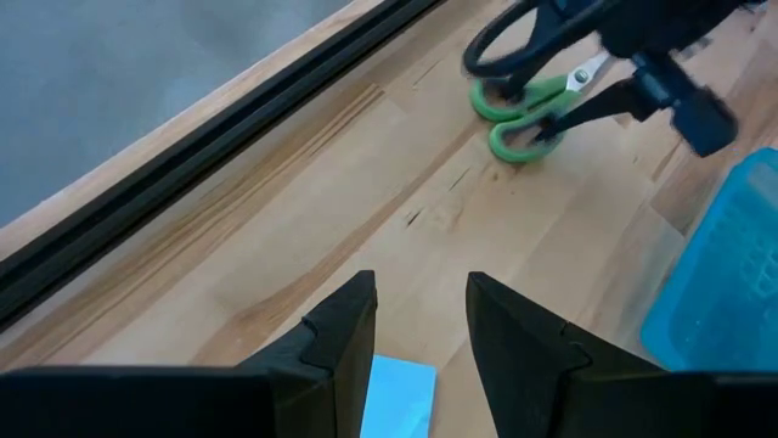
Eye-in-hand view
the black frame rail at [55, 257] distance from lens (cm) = 20.4
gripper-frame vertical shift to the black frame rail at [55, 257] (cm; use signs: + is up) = -3.1
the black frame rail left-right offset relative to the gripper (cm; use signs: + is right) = -18.7
